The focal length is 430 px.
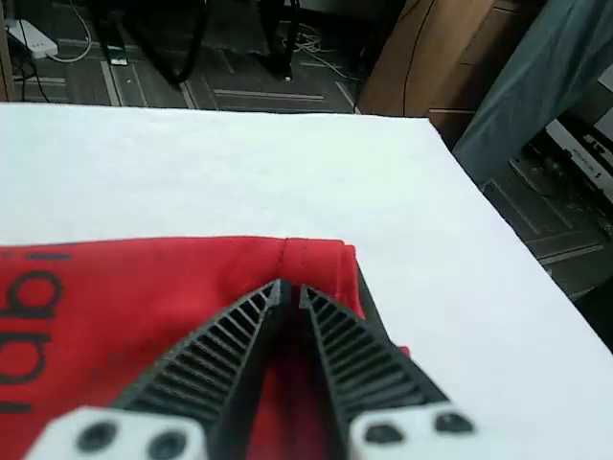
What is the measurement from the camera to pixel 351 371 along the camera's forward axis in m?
0.094

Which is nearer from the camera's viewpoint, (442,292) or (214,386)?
(214,386)

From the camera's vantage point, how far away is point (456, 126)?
5.361 ft

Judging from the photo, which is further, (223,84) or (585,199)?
(585,199)

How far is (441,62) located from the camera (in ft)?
4.679

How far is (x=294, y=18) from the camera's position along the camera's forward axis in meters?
1.715

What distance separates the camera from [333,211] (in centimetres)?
26.5

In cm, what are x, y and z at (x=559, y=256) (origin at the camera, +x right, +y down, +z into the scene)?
(93.1, 9.9, 165.3)

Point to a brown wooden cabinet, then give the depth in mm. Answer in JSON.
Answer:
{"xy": [420, 57], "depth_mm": 1497}

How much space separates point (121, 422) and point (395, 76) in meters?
1.699

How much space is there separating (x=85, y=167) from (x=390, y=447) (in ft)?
0.702

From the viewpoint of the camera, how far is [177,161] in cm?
25.0

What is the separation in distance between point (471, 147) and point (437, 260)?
134.5 centimetres

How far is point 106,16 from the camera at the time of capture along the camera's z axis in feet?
5.252

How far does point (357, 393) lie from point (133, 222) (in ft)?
0.534

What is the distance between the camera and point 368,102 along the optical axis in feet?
5.843

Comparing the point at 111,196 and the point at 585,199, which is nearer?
the point at 111,196

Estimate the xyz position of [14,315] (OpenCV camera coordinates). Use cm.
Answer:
(-10.0, 2.8, 14.4)
